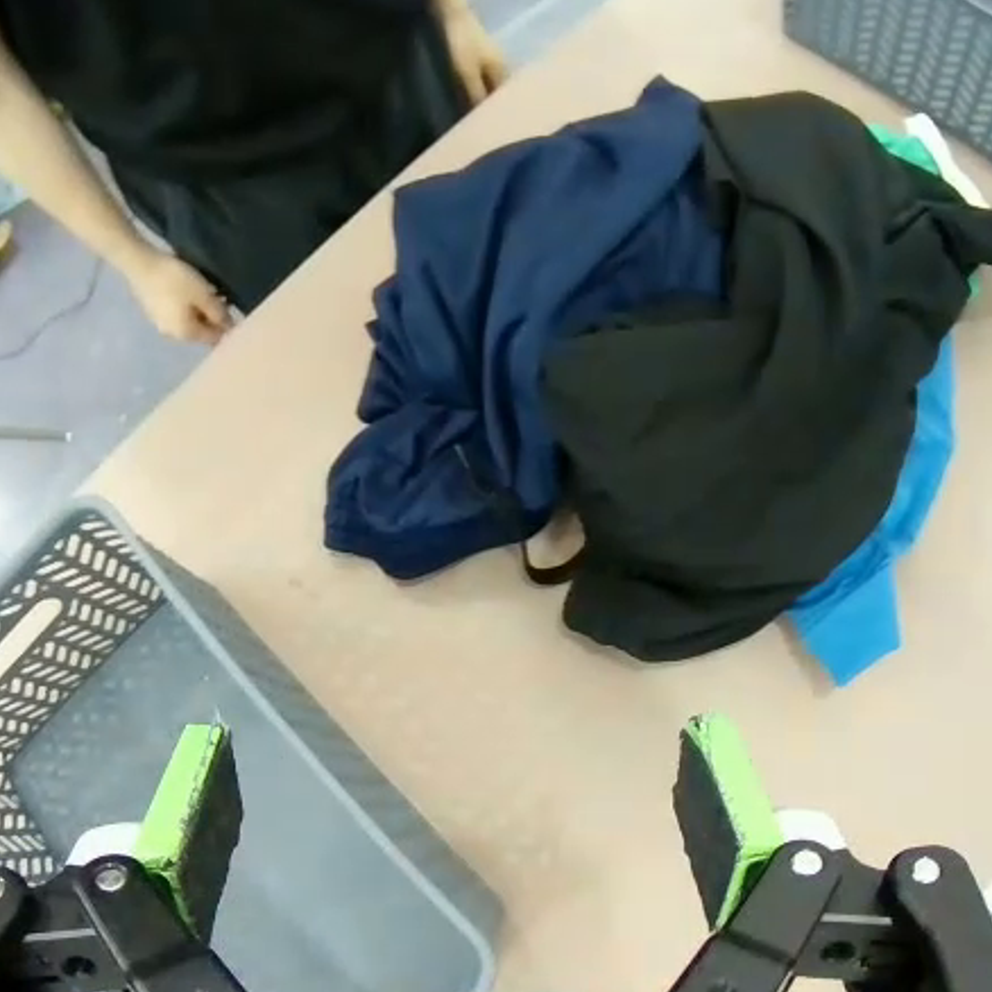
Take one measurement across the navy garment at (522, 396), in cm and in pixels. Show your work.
Physical size ≈ 24.5 cm
Opposite edges: (486, 549), (589, 120)
Size in the image = sqrt((589 - 486)^2 + (549 - 120)^2) = 441 px
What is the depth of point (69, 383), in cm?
170.5
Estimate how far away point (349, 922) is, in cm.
40.6
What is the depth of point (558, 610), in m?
0.446
